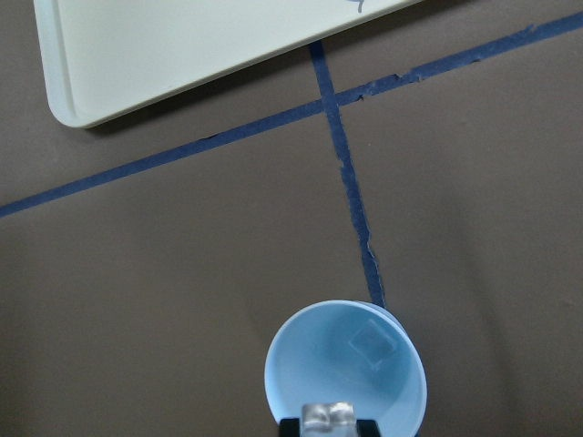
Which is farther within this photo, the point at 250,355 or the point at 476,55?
the point at 250,355

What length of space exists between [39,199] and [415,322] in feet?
1.056

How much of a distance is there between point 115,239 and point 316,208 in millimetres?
167

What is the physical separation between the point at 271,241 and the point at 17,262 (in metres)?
0.233

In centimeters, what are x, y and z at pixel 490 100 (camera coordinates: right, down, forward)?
(12.6, -7.4, 26.8)

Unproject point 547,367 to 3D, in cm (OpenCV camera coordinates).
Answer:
(15.0, 8.9, 24.7)

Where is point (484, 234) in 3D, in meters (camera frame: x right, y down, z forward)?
(0.120, 0.011, 0.263)

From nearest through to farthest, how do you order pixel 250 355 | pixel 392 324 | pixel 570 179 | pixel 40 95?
pixel 392 324 < pixel 570 179 < pixel 250 355 < pixel 40 95

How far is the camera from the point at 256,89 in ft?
1.028

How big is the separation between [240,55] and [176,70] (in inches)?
2.15

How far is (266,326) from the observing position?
29.7 centimetres

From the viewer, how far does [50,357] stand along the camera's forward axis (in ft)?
1.135

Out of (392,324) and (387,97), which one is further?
(387,97)

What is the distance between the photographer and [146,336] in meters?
0.323

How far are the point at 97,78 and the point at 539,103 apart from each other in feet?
1.092

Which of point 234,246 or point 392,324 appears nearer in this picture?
point 392,324

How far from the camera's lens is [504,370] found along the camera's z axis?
0.253m

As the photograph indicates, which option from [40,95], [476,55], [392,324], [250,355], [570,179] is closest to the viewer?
[392,324]

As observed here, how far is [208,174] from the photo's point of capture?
0.319 metres

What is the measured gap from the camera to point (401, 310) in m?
0.273

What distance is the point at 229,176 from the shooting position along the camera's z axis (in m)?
0.314

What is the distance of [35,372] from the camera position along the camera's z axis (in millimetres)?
349

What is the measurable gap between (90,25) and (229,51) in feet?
0.452
